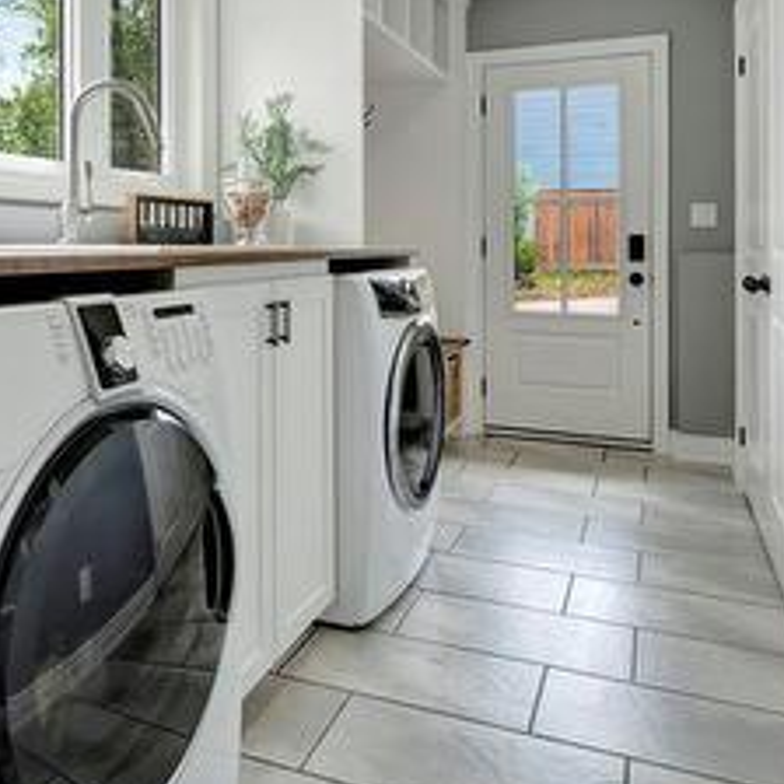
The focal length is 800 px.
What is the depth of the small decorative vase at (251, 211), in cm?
284.2
